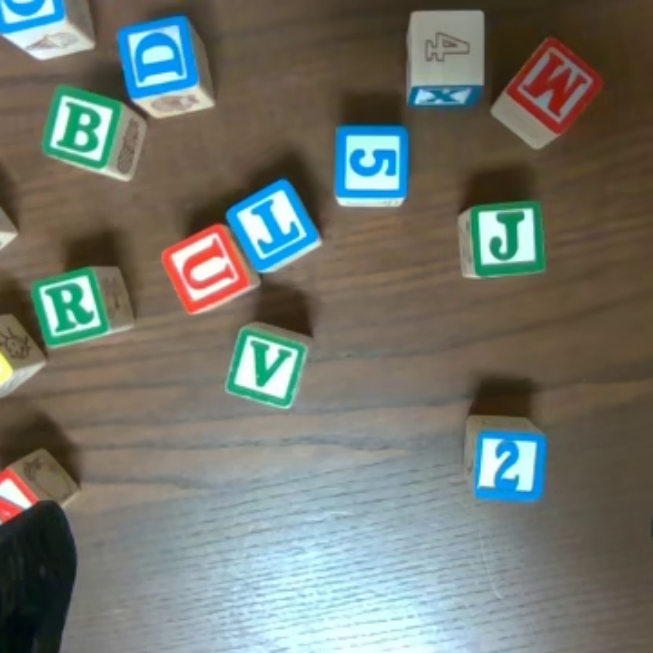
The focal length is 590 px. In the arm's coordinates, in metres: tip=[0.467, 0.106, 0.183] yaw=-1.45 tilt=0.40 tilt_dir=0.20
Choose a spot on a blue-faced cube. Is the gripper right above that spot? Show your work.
Blue-faced cube: at (46, 26)
Where the gripper would land: (358, 386)
Offset right in the image ≈ -0.131 m
Offset up in the image ≈ 0.156 m
Image right, in the arm's axes = (cos(yaw), sin(yaw)) = (cos(-1.45), sin(-1.45)) = (0.121, -0.993)
Image up, in the arm's axes = (-sin(yaw), cos(yaw)) = (0.993, 0.121)
Move = offset right * image right + offset up * image up = -0.131 * (0.121, -0.993) + 0.156 * (0.993, 0.121) = (0.139, 0.149) m
Target = tip + move = (0.467, 0.106) + (0.139, 0.149) = (0.606, 0.255) m
Distance to move = sqrt(0.139^2 + 0.149^2) = 0.204 m
Lined up (within 0.02 m)? 0.204 >= 0.02, so no
